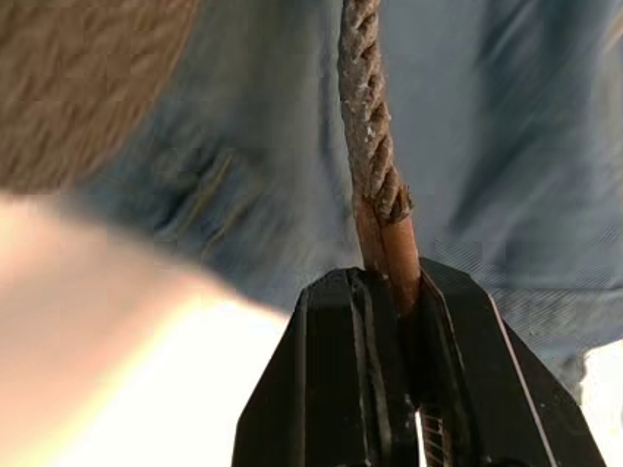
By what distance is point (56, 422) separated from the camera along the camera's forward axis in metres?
0.126

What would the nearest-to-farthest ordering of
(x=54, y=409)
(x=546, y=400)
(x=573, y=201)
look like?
(x=546, y=400)
(x=54, y=409)
(x=573, y=201)

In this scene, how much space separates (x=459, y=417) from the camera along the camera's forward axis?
60 mm

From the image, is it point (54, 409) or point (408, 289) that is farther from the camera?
point (54, 409)

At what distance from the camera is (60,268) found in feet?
0.399

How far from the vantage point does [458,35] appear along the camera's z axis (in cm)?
20.4

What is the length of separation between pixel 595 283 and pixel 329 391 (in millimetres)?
169

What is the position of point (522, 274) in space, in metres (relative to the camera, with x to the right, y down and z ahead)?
(0.078, 0.015, 0.205)

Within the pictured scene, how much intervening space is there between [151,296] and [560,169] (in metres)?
0.146

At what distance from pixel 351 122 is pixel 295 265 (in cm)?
7.7

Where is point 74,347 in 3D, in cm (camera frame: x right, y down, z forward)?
(-5.2, 2.5, 12.7)

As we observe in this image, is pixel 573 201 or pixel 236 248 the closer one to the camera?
pixel 236 248

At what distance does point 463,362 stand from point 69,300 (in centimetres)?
9.2

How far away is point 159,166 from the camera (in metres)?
0.128

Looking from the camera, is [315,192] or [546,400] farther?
[315,192]

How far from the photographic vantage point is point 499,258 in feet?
0.679

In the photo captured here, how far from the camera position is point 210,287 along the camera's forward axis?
0.496ft

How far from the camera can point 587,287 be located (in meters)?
0.199

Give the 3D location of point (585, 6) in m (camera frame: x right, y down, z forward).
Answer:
(0.101, -0.084, 0.207)

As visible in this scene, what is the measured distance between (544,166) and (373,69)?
0.134 m

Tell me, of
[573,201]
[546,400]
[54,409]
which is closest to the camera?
[546,400]

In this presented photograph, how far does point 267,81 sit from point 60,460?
0.100 metres

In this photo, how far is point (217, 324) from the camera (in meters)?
0.154
